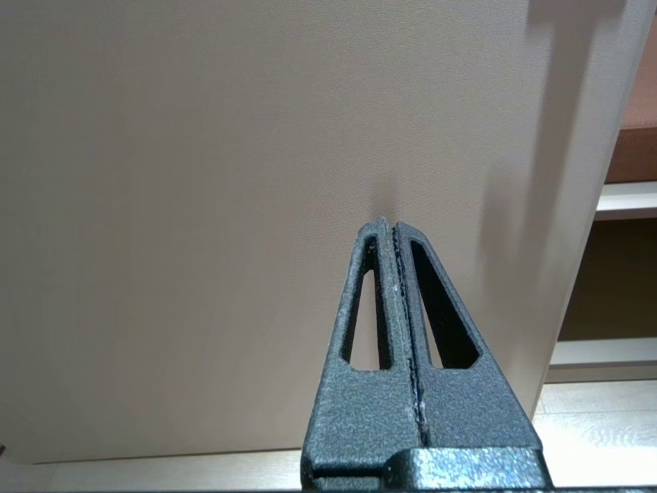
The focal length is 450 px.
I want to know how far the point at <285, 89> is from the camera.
About 0.406 metres.
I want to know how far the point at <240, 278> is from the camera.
About 0.554 metres.
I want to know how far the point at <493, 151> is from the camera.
About 0.434 metres.
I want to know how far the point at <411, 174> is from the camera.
About 0.454 metres.
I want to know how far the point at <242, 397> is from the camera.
About 0.718 metres.
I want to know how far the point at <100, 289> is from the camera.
About 0.576 metres.
